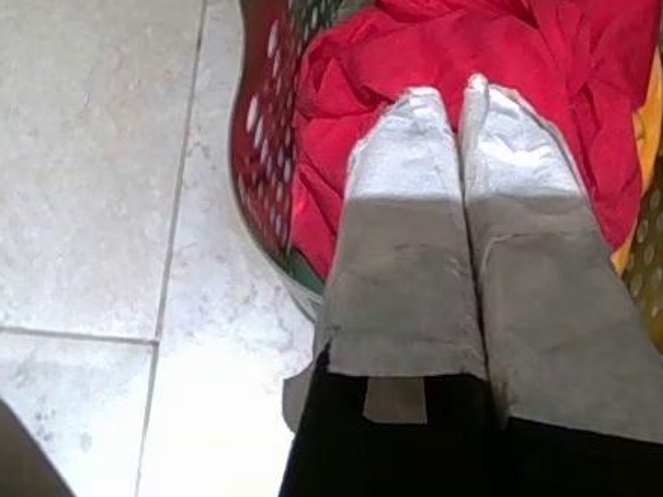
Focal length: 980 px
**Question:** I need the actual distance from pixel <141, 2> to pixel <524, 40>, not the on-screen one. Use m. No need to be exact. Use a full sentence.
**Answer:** A string stretched from pixel <141, 2> to pixel <524, 40> would measure 0.35m.

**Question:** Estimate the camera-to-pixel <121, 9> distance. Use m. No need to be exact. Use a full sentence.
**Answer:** From the lens, pixel <121, 9> is about 0.75m away.

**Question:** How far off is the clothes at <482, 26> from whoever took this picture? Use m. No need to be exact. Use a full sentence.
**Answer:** From the viewpoint of this photo, the clothes at <482, 26> is 0.55m away.

